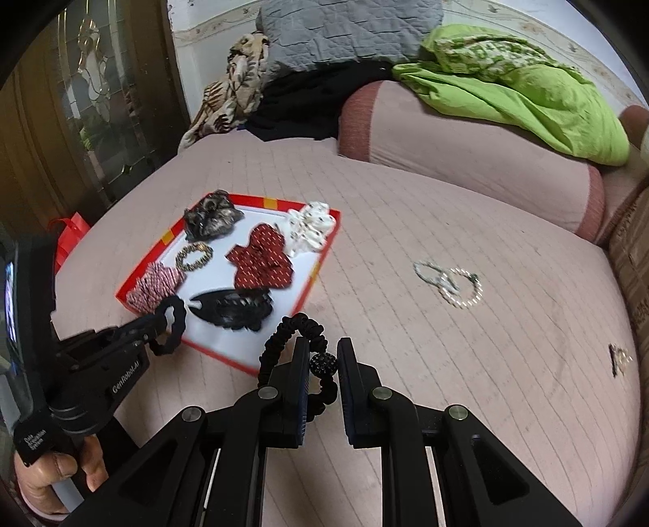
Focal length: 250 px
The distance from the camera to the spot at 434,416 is 0.068 m.
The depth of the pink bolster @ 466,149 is 0.451 m.
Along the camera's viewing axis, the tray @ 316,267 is 0.308 m out.
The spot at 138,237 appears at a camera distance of 0.408 m.
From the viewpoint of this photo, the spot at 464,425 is 0.056 m away.
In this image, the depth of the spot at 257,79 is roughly 0.589 m.
